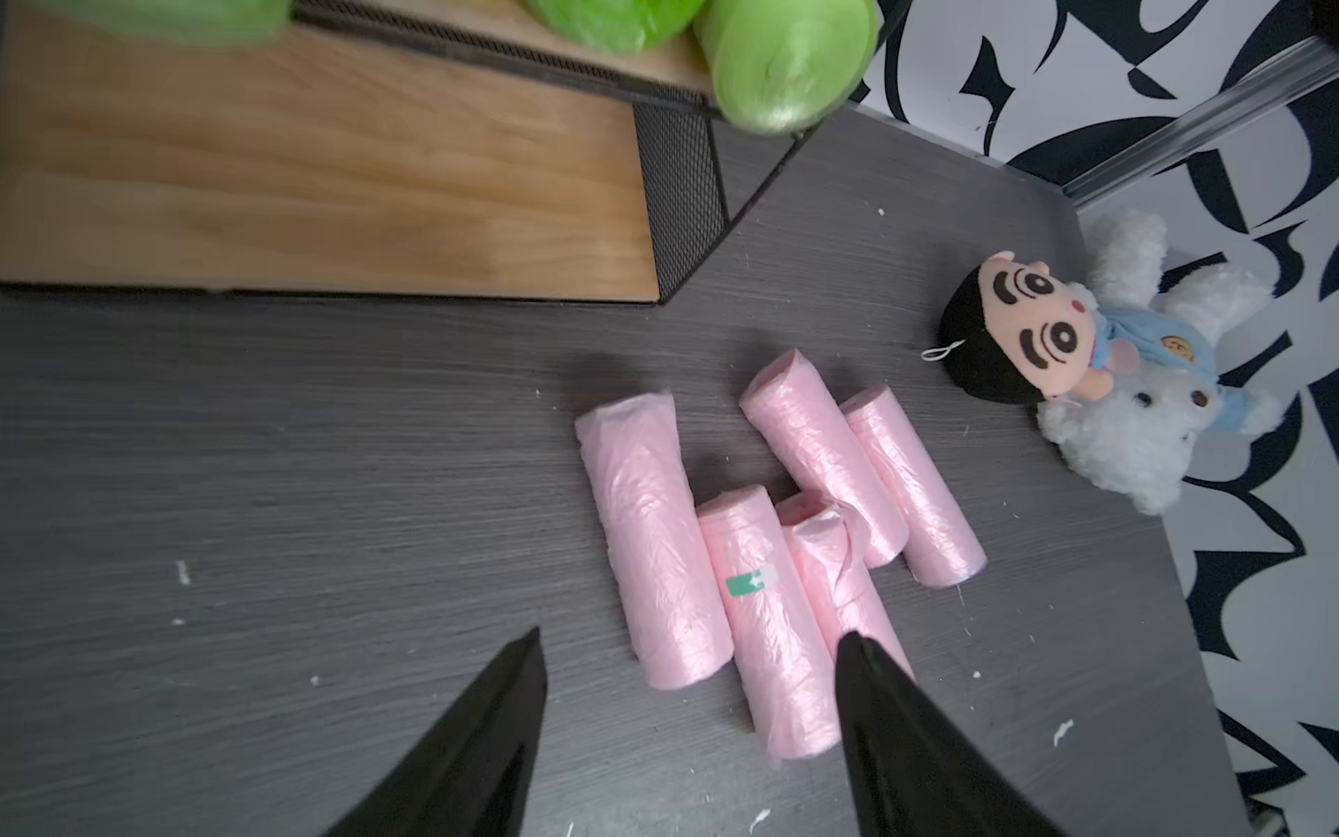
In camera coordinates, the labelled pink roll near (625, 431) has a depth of 24.1 cm.
